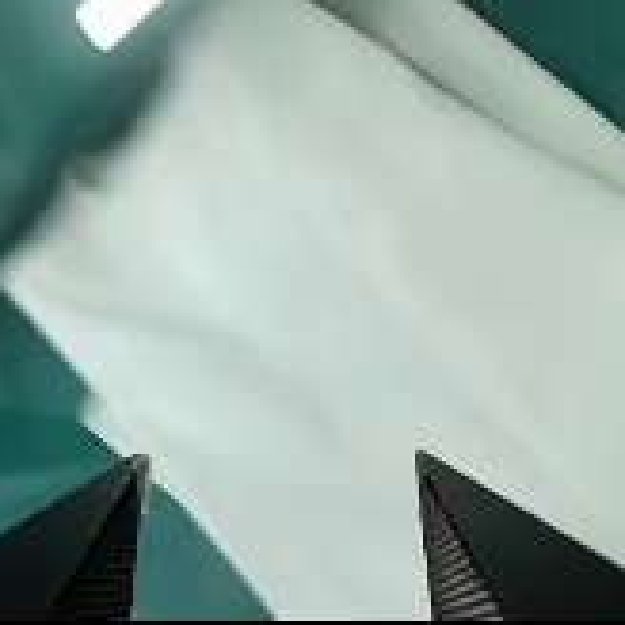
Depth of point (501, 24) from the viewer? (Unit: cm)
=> Roughly 32.7 centimetres.
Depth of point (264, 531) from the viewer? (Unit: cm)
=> Roughly 34.1 centimetres.
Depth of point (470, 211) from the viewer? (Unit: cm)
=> Roughly 31.5 centimetres.
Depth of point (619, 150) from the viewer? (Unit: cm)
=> Roughly 29.9 centimetres.
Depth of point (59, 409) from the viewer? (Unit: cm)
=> Roughly 41.2 centimetres.
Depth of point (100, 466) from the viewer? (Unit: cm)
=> Roughly 39.5 centimetres.
